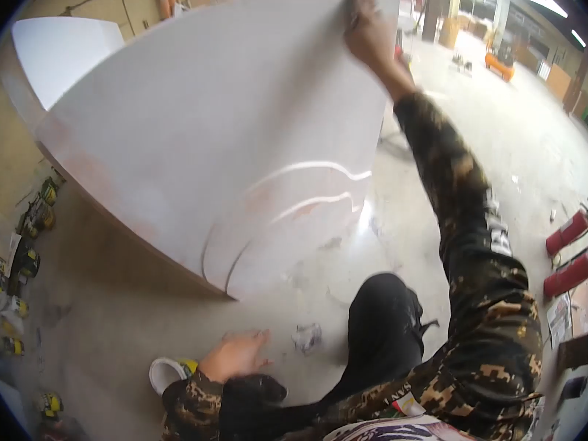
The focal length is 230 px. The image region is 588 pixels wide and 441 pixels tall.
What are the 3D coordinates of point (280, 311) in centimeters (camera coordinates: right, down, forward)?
(-5.4, 35.7, 84.6)

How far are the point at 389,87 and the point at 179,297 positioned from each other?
107.4cm

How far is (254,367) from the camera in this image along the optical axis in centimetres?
34.8

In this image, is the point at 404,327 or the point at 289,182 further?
the point at 289,182

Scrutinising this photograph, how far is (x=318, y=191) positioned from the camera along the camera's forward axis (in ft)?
2.050

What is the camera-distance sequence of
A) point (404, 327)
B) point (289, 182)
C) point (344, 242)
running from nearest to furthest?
1. point (404, 327)
2. point (289, 182)
3. point (344, 242)

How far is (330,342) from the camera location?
0.751 metres

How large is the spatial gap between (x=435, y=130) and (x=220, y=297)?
943mm

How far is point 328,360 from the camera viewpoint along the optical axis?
0.689 m

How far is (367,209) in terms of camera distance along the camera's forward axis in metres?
1.027

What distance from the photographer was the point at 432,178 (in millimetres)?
272

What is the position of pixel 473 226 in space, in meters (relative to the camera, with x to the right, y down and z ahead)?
(0.215, 0.008, 0.211)

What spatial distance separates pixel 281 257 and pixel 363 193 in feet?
1.297

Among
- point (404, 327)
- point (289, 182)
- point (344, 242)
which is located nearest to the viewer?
point (404, 327)

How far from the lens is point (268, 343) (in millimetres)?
770

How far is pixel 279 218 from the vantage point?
60.8cm

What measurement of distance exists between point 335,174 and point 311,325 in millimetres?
562

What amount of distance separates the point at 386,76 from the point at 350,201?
56.7 cm

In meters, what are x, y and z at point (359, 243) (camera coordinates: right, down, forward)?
(0.281, 0.102, 0.951)

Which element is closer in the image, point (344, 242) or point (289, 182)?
point (289, 182)

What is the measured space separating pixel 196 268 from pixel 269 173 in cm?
31.5

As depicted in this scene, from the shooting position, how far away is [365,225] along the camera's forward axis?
3.230 feet
